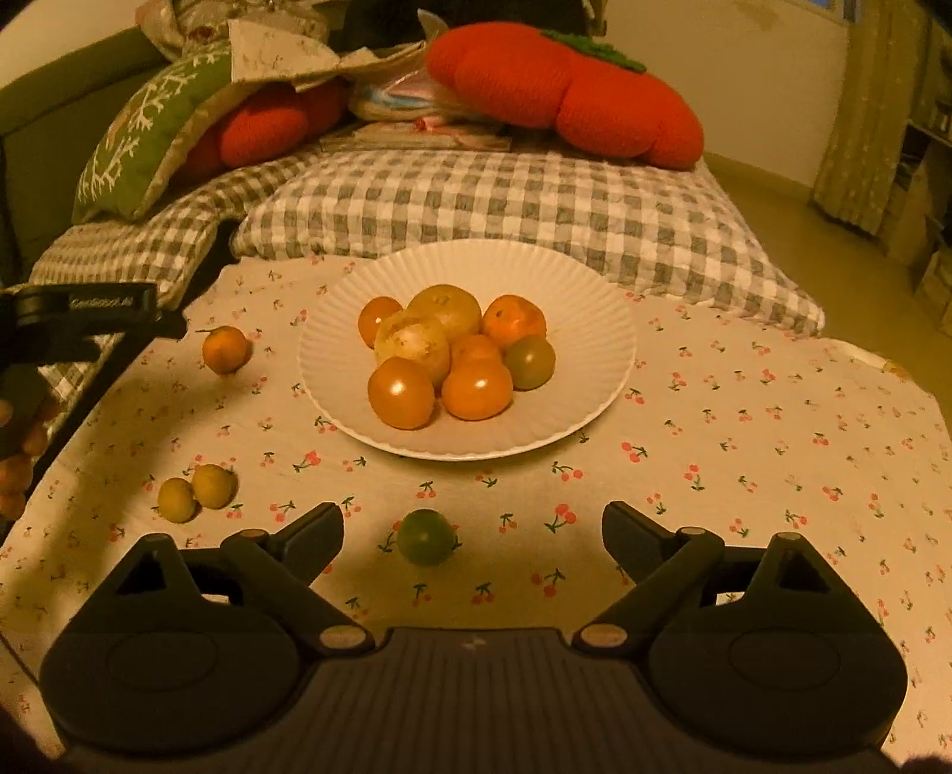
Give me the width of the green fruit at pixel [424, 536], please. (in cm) approx. 2.5 centimetres
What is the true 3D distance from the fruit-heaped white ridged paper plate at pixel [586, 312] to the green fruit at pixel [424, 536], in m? approx. 0.155 metres
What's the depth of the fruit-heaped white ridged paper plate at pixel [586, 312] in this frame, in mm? approx. 247 millimetres
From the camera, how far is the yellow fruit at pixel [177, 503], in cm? approx. 18.4 centimetres
